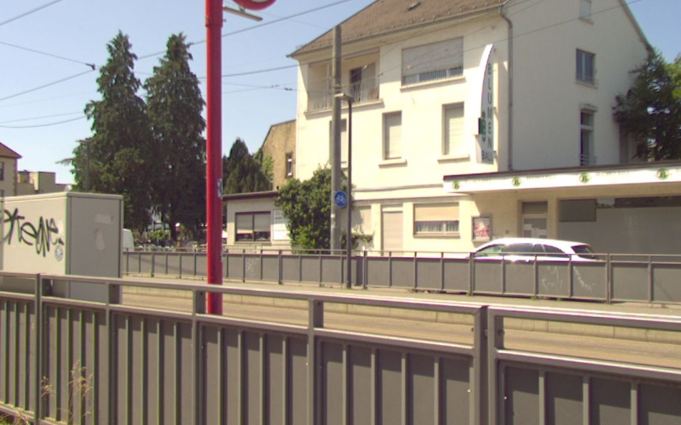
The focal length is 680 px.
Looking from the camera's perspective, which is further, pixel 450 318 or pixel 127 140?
pixel 127 140

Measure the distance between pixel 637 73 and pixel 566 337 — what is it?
1009 inches

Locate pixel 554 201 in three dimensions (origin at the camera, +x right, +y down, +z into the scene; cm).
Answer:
(775, -39, 2483)

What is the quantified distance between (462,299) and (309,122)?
769 inches

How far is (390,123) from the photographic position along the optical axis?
97.2 ft

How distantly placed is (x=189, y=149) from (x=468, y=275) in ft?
126

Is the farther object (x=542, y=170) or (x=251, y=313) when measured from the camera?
(x=542, y=170)

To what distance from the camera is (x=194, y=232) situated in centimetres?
4915

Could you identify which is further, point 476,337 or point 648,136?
point 648,136

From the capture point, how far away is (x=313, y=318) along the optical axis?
13.0 metres

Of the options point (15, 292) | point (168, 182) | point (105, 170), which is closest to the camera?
point (15, 292)

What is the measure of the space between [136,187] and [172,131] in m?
5.14

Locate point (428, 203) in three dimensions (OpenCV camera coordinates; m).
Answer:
(3.61, -0.37, 28.09)

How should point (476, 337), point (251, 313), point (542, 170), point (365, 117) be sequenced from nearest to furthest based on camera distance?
point (476, 337) < point (251, 313) < point (542, 170) < point (365, 117)

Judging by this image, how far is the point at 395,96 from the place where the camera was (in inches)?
1153

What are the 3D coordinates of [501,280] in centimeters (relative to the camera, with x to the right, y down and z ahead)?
(333, 137, 1411)

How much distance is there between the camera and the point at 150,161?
48883 millimetres

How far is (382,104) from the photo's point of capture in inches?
1167

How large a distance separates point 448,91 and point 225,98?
2514cm

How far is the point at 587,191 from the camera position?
2406cm

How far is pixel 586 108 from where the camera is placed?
29044 millimetres

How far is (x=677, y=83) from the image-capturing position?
97.3 ft

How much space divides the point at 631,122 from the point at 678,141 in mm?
2106
